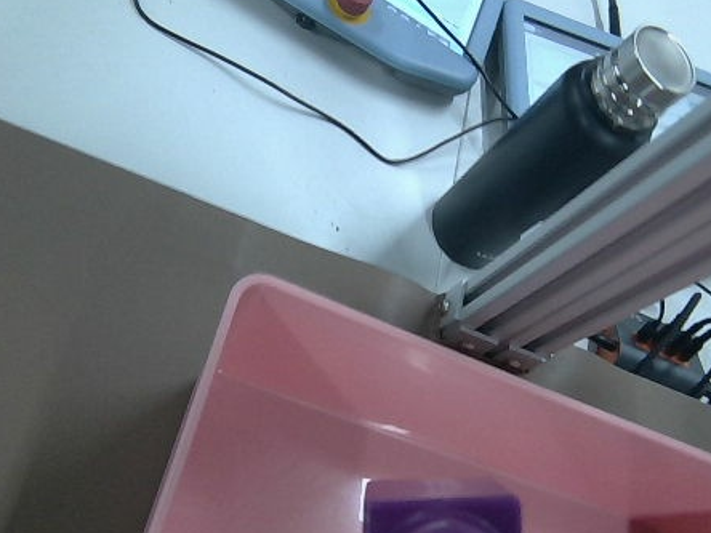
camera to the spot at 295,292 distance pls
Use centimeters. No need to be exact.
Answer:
The spot at 295,292 sits about 30 cm away.
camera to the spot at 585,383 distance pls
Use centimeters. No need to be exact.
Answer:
The spot at 585,383 sits about 47 cm away.
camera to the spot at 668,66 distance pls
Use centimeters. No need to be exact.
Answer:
The spot at 668,66 sits about 44 cm away.
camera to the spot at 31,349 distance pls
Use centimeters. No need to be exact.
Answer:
The spot at 31,349 sits about 35 cm away.
